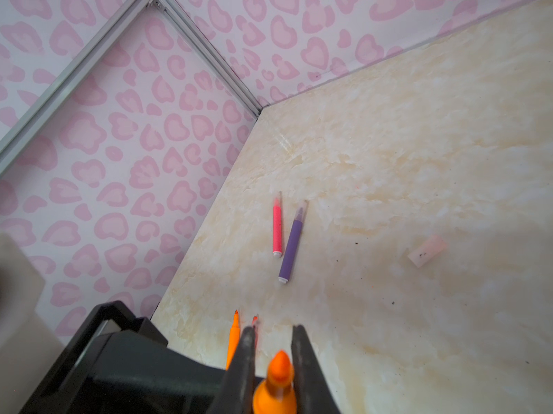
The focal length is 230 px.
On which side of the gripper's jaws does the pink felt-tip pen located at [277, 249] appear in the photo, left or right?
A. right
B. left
A. right
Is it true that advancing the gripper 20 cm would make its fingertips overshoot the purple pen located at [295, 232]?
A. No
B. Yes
A. No
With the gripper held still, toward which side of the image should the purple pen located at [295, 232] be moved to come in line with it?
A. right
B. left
B. left
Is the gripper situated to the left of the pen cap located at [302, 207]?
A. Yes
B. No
A. Yes
